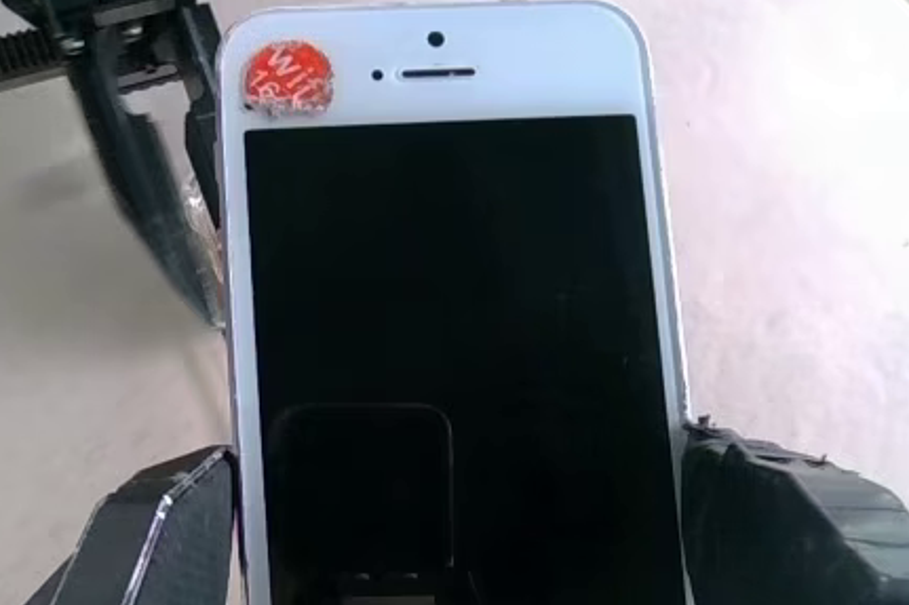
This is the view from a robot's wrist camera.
Q: How wide do my fingers need to spread to hold the orange sticker near column 283, row 76? Reply in plain English.
A: 0.5 inches or so.
Q: What's the z-distance of the orange sticker near column 283, row 76 from the camera? Reply in plain English.
A: 4.3 inches.
Q: What's the as-the-crow-flies distance from the orange sticker near column 283, row 76 to the white smartphone near column 462, row 469? Reply in plain English.
A: It comes to 2.2 inches.
